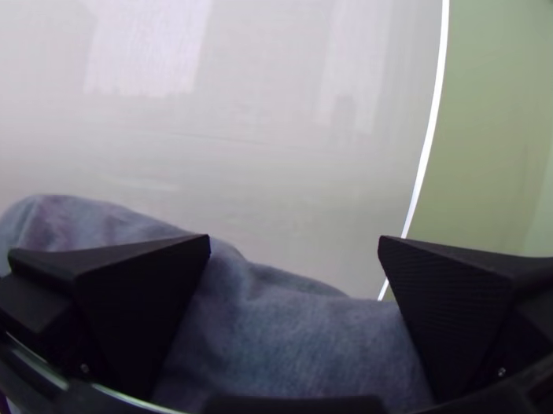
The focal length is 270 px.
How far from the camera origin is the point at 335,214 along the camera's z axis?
0.539m

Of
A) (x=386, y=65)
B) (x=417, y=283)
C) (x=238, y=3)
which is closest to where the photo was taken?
(x=417, y=283)

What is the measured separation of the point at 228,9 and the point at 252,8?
1.60 inches

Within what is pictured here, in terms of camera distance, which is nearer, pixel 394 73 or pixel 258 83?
pixel 258 83

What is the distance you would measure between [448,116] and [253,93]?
1.574 ft

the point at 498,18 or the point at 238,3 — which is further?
the point at 498,18

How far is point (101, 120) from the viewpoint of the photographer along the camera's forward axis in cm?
36.2

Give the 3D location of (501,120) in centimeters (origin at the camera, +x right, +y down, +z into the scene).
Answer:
(71.6, -25.3, 60.6)

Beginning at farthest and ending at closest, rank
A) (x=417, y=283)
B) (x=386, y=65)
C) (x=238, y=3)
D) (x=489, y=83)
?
1. (x=489, y=83)
2. (x=386, y=65)
3. (x=238, y=3)
4. (x=417, y=283)

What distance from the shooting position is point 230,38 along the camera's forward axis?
0.373 metres

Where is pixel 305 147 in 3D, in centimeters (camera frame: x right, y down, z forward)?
(5.2, -10.7, 47.3)

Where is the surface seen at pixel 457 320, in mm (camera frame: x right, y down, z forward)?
(46, 31, 54)

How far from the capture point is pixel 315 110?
45.4 cm

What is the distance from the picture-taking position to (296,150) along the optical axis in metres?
0.471

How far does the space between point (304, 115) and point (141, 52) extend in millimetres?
304

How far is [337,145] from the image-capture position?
1.606 feet

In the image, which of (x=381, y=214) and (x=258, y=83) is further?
(x=381, y=214)

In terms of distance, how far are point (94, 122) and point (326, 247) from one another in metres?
0.506

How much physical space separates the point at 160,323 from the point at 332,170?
46.6 cm

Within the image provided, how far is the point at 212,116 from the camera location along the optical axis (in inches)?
16.28

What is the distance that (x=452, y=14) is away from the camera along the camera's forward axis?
435 millimetres

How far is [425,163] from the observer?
56.3cm

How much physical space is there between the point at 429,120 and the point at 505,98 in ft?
1.343
